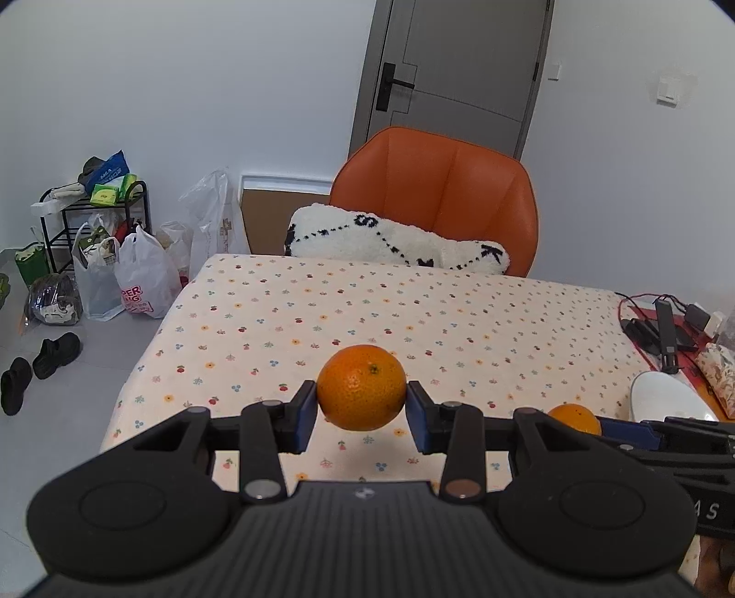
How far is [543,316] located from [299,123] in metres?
1.38

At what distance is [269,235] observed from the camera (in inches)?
60.73

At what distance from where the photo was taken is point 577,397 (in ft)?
0.97

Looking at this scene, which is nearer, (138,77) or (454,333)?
(454,333)

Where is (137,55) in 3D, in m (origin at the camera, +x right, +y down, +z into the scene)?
(-1.055, -1.174, 0.989)

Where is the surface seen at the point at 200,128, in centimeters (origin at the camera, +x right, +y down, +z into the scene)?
(-75.7, -82.6, 129.0)

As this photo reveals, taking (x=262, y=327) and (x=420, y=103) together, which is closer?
(x=262, y=327)

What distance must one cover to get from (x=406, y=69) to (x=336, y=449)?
1575 millimetres

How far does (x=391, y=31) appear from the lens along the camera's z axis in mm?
1138

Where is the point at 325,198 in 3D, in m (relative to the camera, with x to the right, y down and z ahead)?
(-0.176, -0.497, 1.497)

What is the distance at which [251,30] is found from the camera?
41.80 inches

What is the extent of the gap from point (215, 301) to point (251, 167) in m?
1.35

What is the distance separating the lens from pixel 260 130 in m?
1.36

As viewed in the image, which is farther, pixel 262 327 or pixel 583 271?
pixel 583 271

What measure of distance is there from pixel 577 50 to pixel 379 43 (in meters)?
0.93

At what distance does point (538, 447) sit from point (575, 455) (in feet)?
0.04

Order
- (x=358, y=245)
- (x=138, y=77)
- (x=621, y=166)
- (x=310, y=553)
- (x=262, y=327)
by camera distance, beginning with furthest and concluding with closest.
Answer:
(x=138, y=77) → (x=621, y=166) → (x=358, y=245) → (x=262, y=327) → (x=310, y=553)

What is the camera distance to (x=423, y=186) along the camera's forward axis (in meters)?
0.76

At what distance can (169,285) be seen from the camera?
1.25 meters

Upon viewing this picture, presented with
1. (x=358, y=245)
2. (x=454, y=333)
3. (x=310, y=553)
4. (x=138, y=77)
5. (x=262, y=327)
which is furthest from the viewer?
(x=138, y=77)

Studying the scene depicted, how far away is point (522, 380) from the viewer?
30.9 cm

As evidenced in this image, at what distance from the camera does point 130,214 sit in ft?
4.42

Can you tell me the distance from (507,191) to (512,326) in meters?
0.44
